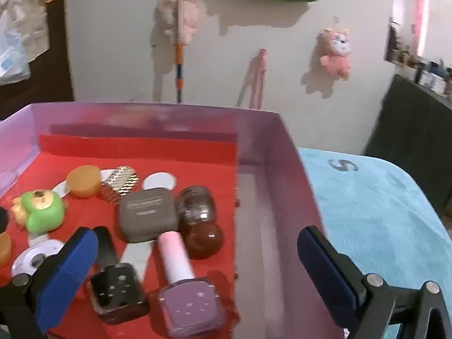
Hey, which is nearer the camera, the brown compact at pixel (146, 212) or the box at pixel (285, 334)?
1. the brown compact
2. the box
2

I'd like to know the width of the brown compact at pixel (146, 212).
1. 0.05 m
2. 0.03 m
1

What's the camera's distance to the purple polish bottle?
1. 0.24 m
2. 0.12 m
2

